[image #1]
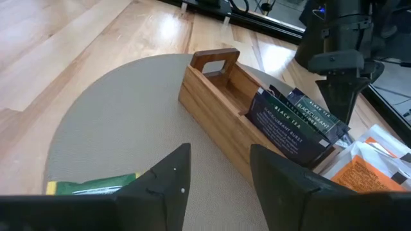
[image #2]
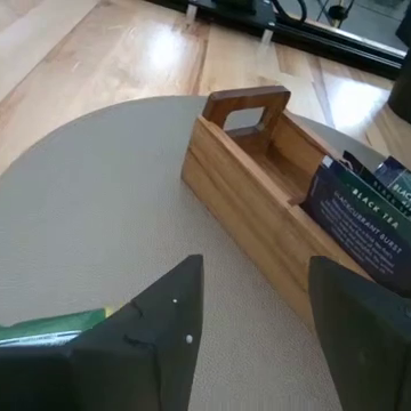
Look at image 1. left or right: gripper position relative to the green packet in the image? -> Right.
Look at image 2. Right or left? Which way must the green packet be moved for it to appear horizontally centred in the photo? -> Right.
